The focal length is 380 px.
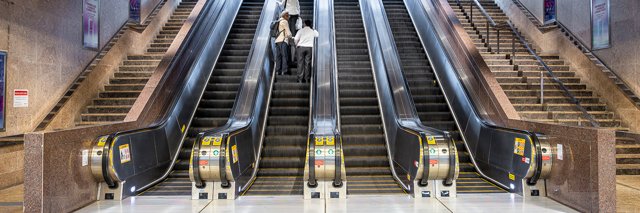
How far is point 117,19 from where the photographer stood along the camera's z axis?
9227 mm

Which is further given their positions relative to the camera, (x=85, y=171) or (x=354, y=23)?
(x=354, y=23)

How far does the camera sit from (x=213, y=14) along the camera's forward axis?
9.35 m

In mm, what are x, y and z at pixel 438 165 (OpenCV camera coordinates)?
(1438, 723, 4648)

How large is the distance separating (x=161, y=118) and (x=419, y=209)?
435cm

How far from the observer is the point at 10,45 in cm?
589

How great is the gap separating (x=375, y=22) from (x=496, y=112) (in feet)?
15.0

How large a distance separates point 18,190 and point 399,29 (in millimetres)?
9147

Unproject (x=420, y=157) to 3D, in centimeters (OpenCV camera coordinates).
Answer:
(125, 64, 475)

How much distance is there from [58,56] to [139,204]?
4.16 metres

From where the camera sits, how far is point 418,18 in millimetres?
10352

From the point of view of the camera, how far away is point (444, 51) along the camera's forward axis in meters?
8.19

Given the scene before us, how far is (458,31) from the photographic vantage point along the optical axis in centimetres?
810

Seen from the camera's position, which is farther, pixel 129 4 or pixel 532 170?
pixel 129 4

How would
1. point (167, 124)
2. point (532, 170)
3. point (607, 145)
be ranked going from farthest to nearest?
point (167, 124) > point (532, 170) > point (607, 145)

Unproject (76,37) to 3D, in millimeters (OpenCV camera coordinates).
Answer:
(-4793, -1370, 7512)

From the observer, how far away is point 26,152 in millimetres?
3840

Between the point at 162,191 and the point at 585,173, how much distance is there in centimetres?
512

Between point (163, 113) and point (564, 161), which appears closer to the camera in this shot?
point (564, 161)

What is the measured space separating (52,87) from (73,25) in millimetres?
1386

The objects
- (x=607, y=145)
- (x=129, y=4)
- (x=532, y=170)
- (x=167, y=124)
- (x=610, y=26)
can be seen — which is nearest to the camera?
(x=607, y=145)

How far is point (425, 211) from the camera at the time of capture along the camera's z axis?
422 cm

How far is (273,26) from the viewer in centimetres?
878
